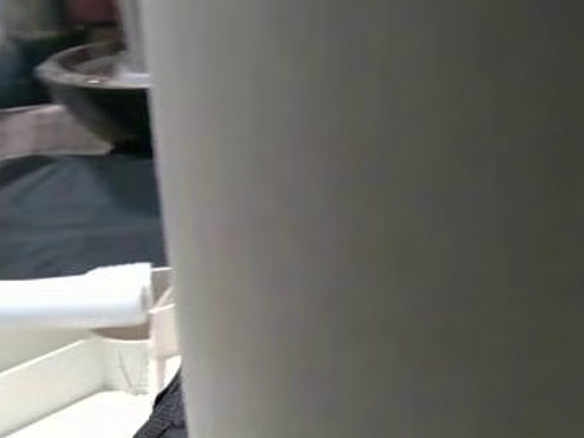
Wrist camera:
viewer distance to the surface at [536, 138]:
4.0 centimetres
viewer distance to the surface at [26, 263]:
40.3 centimetres
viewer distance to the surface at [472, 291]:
4.4 centimetres
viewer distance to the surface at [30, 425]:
26.9 centimetres
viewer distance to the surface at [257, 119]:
4.6 centimetres
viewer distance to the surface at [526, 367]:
4.5 centimetres
